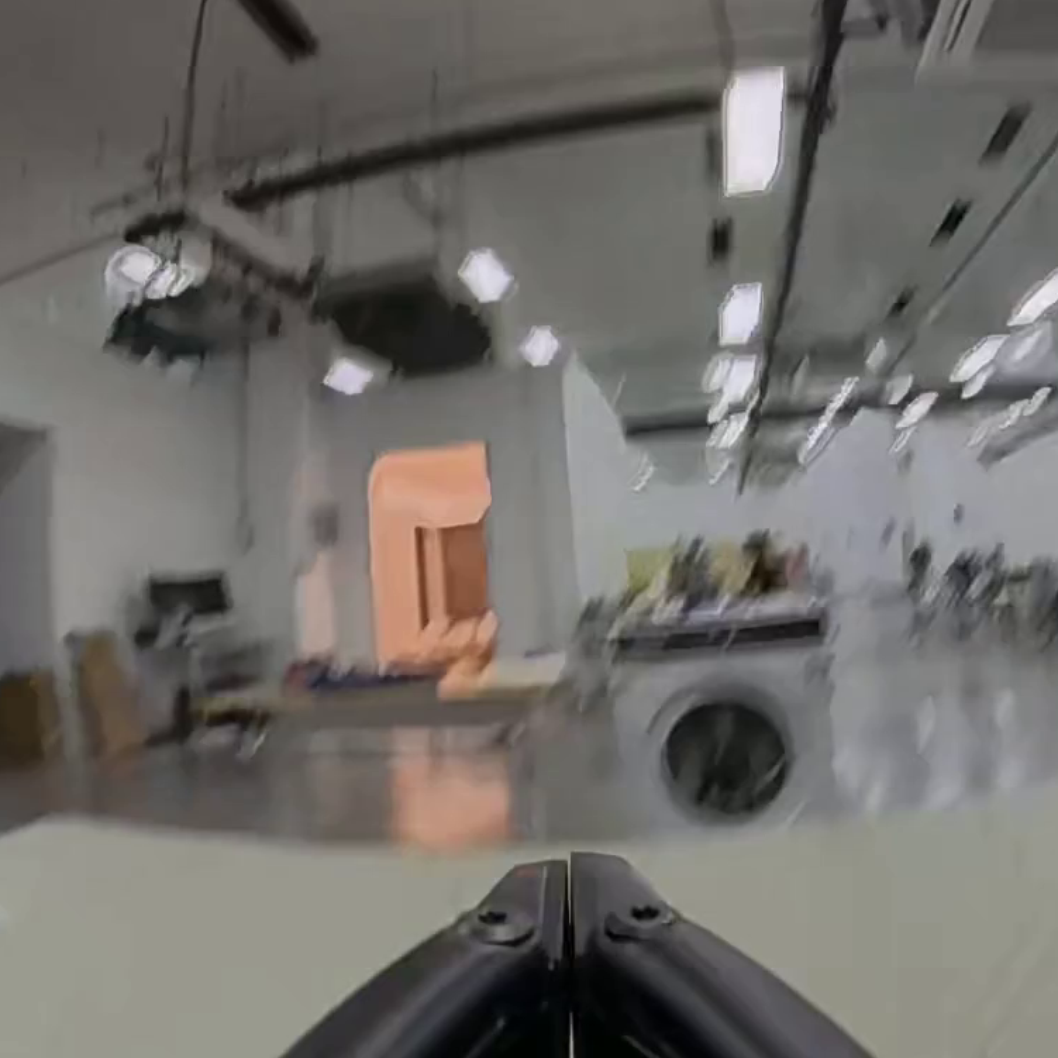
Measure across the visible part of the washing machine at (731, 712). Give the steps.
Physical size ≈ 58.3 cm
Opposite edges: (613, 719), (829, 707)
Size in pixels = sqrt((829 - 613)^2 + (719 - 707)^2) = 216 px
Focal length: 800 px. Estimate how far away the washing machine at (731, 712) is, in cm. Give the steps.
Distance = focal length * physical size / size in pixels = 800 * 58.3 / 216 = 215.9 cm
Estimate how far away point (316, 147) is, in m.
6.768
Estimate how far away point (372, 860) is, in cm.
112.1
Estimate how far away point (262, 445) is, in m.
6.890
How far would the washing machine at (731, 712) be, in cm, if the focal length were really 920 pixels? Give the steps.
Distance = focal length * physical size / size in pixels = 920 * 58.3 / 216 = 248.3 cm
